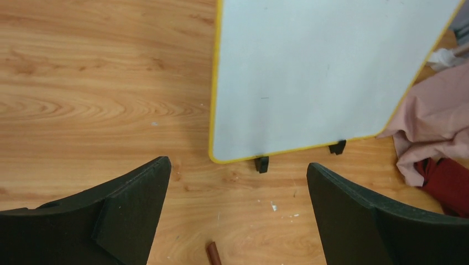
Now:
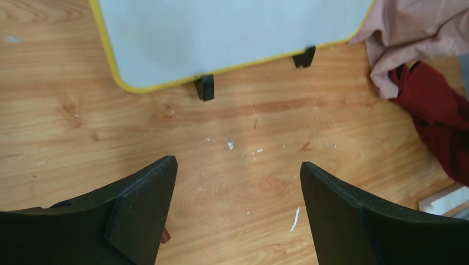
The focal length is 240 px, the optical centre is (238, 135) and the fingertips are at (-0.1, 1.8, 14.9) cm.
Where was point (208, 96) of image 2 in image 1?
[263, 170]
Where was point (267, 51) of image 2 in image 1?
[308, 142]
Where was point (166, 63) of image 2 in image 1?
[240, 147]
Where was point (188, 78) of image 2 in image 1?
[252, 156]
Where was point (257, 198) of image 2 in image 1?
[290, 254]
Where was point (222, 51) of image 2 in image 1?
[276, 139]
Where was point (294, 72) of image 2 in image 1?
[328, 156]
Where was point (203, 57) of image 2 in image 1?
[264, 143]
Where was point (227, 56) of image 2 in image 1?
[279, 143]
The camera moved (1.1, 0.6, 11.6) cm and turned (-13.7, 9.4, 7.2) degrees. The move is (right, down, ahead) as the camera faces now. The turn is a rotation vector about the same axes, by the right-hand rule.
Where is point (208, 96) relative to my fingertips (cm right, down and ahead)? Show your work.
Same point in image 1: (263, 170)
Lens distortion: small
Corrected for the turn = (263, 170) rotated by (13.7, -9.4, -7.2) degrees = (224, 111)
Parallax in x = 224 - 208 = 16 px
Pixels from centre = 224 - 238 = -14 px
Depth = (focal length * move right - pixels from centre * move ahead) / parallax = (240 * 1.1 - (-14) * 11.6) / 16 = (264 - (-162.4)) / 16 = 426.4 / 16 = 26.6 cm
Right of the camera = (x - centre x) * depth / focal length = (208 - 238) * 26.6 / 240 = -3.3 cm
Down from the camera = (y - centre y) * depth / focal length = (96 - 135) * 26.6 / 240 = -4.3 cm
From the fingertips = (right, down, depth) - fingertips = (-3.3, -4.3, 26.6) - (-0.1, 1.8, 14.9) = (-3.2, -6.1, 11.7) cm
Between the fingers? no
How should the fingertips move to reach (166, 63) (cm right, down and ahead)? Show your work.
Same point in image 1: (240, 147)
Lens distortion: small
Corrected for the turn = (240, 147) rotated by (13.7, -9.4, -7.2) degrees = (198, 91)
Parallax in x = 198 - 166 = 32 px
Pixels from centre = 198 - 238 = -40 px
Depth = (focal length * move right - pixels from centre * move ahead) / parallax = (240 * 1.1 - (-40) * 11.6) / 32 = (264 - (-464)) / 32 = 728 / 32 = 22.8 cm
Right of the camera = (x - centre x) * depth / focal length = (166 - 238) * 22.8 / 240 = -6.8 cm
Down from the camera = (y - centre y) * depth / focal length = (63 - 135) * 22.8 / 240 = -6.8 cm
From the fingertips = (right, down, depth) - fingertips = (-6.8, -6.8, 22.8) - (-0.1, 1.8, 14.9) = (-6.7, -8.6, 7.9) cm
Between the fingers? no
